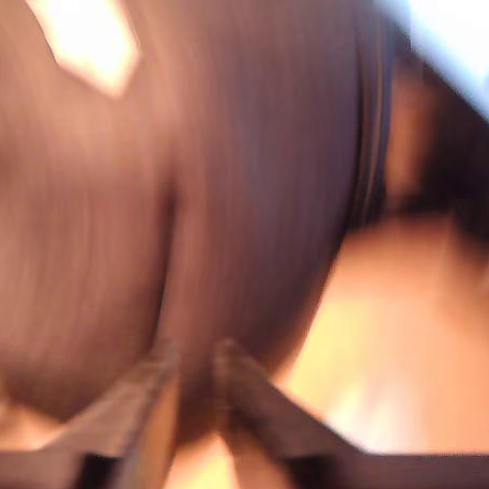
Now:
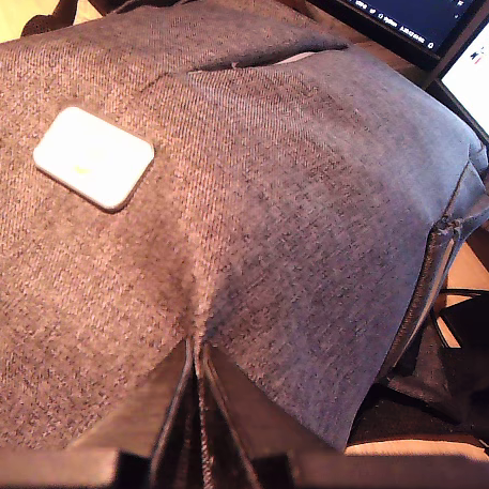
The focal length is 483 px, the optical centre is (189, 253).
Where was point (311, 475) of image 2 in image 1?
on the gripper
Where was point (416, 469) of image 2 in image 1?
on the gripper
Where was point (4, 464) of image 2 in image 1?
on the gripper
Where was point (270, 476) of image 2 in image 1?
on the gripper
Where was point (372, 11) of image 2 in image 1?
out of view
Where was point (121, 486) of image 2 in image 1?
on the gripper
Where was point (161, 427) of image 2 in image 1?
on the gripper
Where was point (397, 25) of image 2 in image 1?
out of view
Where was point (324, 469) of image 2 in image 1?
on the gripper
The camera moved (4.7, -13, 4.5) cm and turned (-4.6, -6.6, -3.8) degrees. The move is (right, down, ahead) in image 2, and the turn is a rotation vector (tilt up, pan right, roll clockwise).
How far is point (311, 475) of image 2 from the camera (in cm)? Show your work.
Same point in image 1: it moves with the camera, so can't triangulate
Depth ≈ 5.4 cm
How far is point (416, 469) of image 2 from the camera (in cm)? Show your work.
Same point in image 1: it moves with the camera, so can't triangulate
Depth ≈ 5.5 cm
